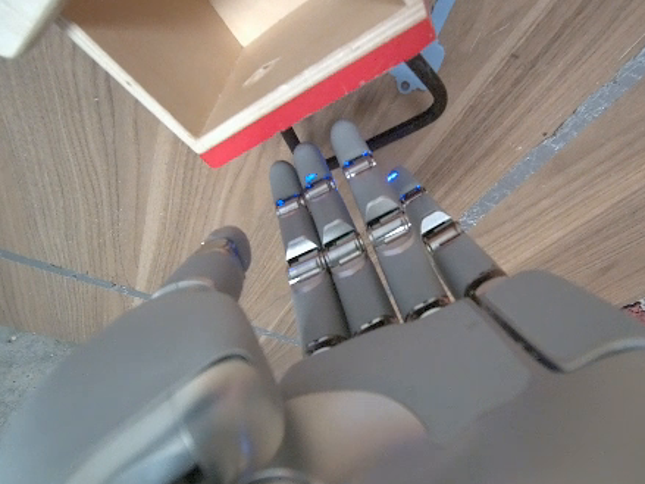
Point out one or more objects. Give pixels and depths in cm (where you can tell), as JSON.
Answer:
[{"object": "black handle", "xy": [438, 94]}, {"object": "drawer", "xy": [251, 40], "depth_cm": 20.9}]

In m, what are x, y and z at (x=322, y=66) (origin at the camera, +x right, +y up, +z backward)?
(0.001, 0.063, -0.132)

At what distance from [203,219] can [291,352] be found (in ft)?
0.974

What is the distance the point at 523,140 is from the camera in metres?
0.233

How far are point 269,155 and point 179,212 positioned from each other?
0.125m

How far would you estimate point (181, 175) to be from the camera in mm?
318

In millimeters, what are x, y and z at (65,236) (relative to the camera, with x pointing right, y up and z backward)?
(-278, 6, -408)

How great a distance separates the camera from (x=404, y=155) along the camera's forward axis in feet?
0.854

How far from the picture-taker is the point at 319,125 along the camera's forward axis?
25.5cm

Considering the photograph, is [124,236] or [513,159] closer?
[513,159]

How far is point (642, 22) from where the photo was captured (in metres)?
0.170

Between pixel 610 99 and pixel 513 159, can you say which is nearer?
pixel 610 99

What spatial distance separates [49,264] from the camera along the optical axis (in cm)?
45.5

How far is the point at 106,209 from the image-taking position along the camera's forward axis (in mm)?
365

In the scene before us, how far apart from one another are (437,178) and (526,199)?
0.278 ft

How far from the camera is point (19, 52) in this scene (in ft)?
0.422

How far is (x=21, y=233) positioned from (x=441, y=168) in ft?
1.484

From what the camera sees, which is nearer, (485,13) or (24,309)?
(485,13)
